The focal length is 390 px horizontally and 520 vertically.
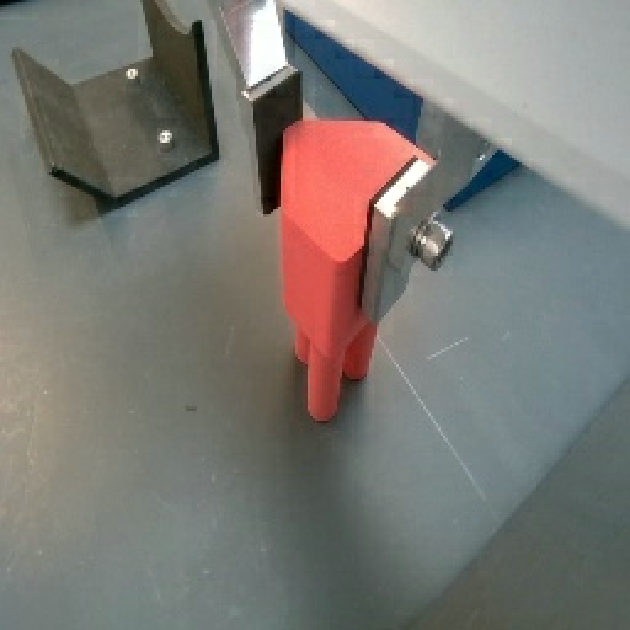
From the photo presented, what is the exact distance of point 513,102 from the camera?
66mm

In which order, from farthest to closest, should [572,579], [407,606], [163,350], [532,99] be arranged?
[163,350]
[407,606]
[572,579]
[532,99]

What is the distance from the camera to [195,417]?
0.197m

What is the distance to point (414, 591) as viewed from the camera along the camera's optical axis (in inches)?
6.49

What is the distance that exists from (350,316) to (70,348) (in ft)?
0.542

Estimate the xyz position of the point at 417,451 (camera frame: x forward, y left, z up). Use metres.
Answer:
(0.193, -0.055, -0.052)

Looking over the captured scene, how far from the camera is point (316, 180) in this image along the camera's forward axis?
0.427 feet

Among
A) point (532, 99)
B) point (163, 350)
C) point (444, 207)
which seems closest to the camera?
point (532, 99)

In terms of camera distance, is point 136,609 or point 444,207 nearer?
point 136,609

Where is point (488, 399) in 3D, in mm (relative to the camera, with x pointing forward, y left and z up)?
(207, -98, -35)

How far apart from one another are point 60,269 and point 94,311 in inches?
1.46

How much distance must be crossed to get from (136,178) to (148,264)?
0.058 metres

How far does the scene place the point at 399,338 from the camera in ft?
0.729

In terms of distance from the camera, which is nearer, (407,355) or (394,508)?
(394,508)

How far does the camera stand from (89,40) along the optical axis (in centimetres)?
35.7

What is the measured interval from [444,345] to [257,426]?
0.365 feet

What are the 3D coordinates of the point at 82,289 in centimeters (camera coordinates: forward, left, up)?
(23.0, 13.6, 1.2)

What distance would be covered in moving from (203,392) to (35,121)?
6.84 inches

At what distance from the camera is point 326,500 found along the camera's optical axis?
181mm

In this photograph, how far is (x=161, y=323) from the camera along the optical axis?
222 mm

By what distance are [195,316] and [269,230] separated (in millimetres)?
67

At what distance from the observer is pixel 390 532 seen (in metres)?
0.175

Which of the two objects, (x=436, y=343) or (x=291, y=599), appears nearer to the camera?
(x=291, y=599)
